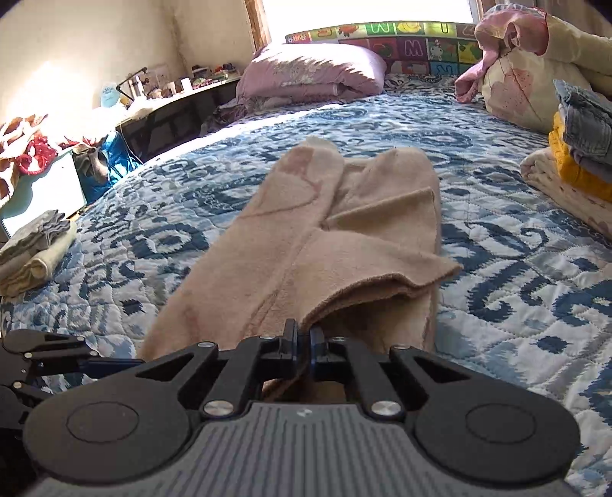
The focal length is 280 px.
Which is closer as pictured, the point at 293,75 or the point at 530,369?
the point at 530,369

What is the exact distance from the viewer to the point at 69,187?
0.968m

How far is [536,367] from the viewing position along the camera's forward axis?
142 millimetres

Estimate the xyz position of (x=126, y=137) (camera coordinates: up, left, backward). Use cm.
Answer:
(75.9, 110.2, -141.9)

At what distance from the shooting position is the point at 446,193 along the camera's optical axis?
370mm

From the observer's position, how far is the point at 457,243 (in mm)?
281

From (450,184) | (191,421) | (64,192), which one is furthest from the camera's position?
(64,192)

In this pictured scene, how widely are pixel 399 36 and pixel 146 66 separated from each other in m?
1.842

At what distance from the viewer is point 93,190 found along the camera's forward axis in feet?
3.658

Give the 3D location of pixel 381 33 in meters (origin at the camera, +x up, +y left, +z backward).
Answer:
(1.261, -0.444, -1.186)

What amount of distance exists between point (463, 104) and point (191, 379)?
123.4cm

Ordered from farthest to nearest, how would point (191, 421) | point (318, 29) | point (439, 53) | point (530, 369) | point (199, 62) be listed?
point (199, 62), point (318, 29), point (439, 53), point (530, 369), point (191, 421)

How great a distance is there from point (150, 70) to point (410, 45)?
6.185ft

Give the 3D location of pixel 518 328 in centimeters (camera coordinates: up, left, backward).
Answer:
(-5.6, -17.2, -17.4)

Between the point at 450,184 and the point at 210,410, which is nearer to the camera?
the point at 210,410

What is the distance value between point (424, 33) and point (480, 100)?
768mm

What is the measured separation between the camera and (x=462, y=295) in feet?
0.735

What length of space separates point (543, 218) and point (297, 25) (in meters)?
1.831

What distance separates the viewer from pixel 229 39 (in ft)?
4.960

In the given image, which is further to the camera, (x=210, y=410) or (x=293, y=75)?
(x=293, y=75)

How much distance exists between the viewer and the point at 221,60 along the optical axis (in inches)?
64.75

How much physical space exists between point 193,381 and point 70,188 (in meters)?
1.435

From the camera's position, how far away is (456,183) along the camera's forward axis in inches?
15.16
